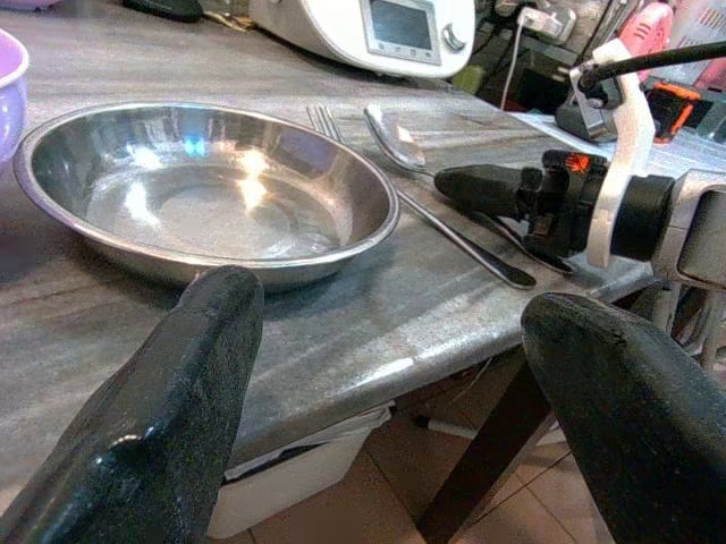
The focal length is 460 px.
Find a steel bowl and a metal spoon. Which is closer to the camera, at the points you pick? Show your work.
Steel bowl: at (179, 189), depth ≈ 23.5 cm
Metal spoon: at (397, 144), depth ≈ 34.7 cm
Comparison: 23.5 < 34.7
Closer to the camera: steel bowl
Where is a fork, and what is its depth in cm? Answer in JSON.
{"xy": [511, 274], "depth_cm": 26.6}
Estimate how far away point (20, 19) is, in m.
0.42
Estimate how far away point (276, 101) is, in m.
0.41
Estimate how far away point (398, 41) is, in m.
0.57
